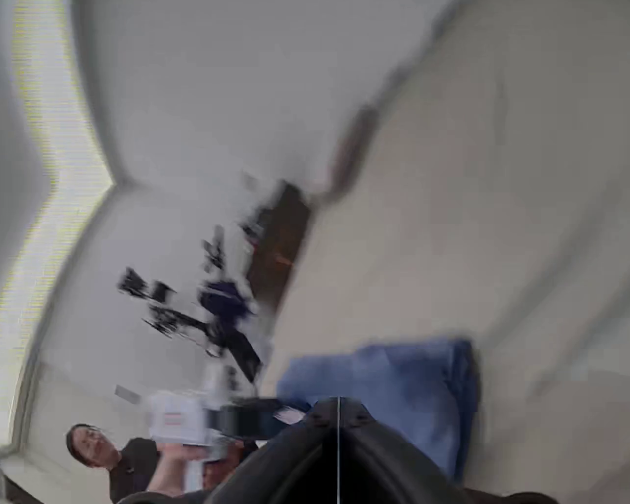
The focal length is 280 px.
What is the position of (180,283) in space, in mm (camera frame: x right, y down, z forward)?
(-1215, 257, 2320)

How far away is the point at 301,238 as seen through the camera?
1804 mm

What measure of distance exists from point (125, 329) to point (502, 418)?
268.3 centimetres

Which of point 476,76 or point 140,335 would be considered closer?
point 476,76

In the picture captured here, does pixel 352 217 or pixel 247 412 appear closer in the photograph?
pixel 247 412

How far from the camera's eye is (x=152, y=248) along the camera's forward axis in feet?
7.669

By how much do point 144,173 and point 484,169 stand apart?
275.6cm

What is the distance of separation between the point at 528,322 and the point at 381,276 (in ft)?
0.946

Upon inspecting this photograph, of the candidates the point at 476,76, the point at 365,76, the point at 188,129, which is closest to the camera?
the point at 476,76

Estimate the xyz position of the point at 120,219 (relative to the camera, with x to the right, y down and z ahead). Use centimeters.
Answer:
(-190.5, -37.5, 232.4)

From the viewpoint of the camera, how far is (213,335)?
1716 mm

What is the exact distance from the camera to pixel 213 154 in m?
1.883

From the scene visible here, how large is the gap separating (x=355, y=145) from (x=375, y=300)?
81.5 centimetres

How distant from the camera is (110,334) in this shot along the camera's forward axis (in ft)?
6.515

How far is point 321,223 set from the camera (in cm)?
118.5

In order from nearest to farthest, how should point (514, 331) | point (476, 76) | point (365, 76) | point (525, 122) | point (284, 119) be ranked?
point (514, 331) → point (525, 122) → point (476, 76) → point (365, 76) → point (284, 119)

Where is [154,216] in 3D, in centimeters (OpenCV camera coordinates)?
(-154.7, -37.9, 241.7)

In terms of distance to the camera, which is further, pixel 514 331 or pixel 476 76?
pixel 476 76

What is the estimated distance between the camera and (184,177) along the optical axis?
7.242 feet

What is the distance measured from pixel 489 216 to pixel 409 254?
0.146 m

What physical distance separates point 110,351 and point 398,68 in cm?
285.6

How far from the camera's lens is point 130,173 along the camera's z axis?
7.547 ft

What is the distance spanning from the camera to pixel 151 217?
2.405 metres
